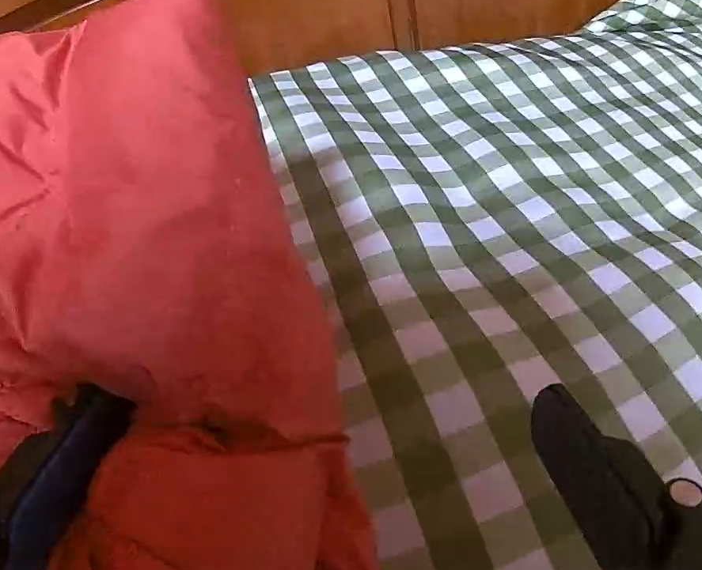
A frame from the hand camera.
Q1. Farther one, the surface at x=490, y=133 or the surface at x=389, y=417? Reply in plain English.
A1. The surface at x=490, y=133, I'd say.

Q2. how far is the checked cloth seen at x=606, y=216 from the surface at x=288, y=178 in real life
(in centimeters) Roughly is fine. Reply in plain English. Write "unknown" for anything that's not in the picture.
A2. They're about 17cm apart.

